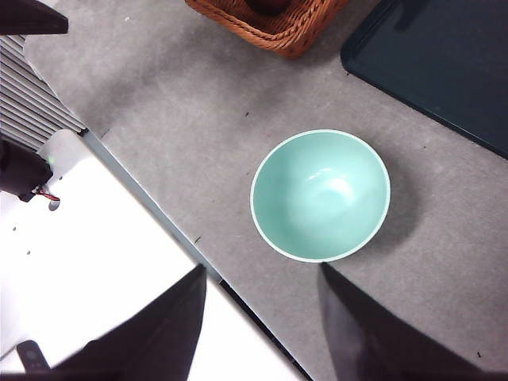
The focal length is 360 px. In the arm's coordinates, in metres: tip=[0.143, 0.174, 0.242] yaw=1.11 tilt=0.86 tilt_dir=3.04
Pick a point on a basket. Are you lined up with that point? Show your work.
Basket: pixel (288, 33)
Going straight down, the gripper lands at: (355, 321)
Gap right in the image: about -0.029 m
Gap up in the image: about 0.272 m
Image right, in the arm's axes = (cos(yaw), sin(yaw)) = (cos(1.11), sin(1.11)) = (0.445, 0.896)
Image up, in the arm's axes = (-sin(yaw), cos(yaw)) = (-0.896, 0.445)
Move = gap right * image right + gap up * image up = -0.029 * (0.445, 0.896) + 0.272 * (-0.896, 0.445) = (-0.257, 0.095) m
Target = tip + move = (0.143, 0.174) + (-0.257, 0.095) = (-0.114, 0.269) m
Distance to move = sqrt((-0.257)^2 + 0.095^2) = 0.274 m
Lined up (within 0.02 m)? 0.274 >= 0.02, so no
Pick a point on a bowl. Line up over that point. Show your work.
Bowl: pixel (320, 190)
Going straight down, the gripper lands at: (355, 321)
Gap right in the image: about -0.020 m
Gap up in the image: about 0.124 m
Image right, in the arm's axes = (cos(yaw), sin(yaw)) = (cos(1.11), sin(1.11)) = (0.445, 0.896)
Image up, in the arm's axes = (-sin(yaw), cos(yaw)) = (-0.896, 0.445)
Move = gap right * image right + gap up * image up = -0.020 * (0.445, 0.896) + 0.124 * (-0.896, 0.445) = (-0.120, 0.037) m
Target = tip + move = (0.143, 0.174) + (-0.120, 0.037) = (0.023, 0.211) m
Distance to move = sqrt((-0.120)^2 + 0.037^2) = 0.126 m
Lined up before the move (within 0.02 m)? 0.126 >= 0.02, so no
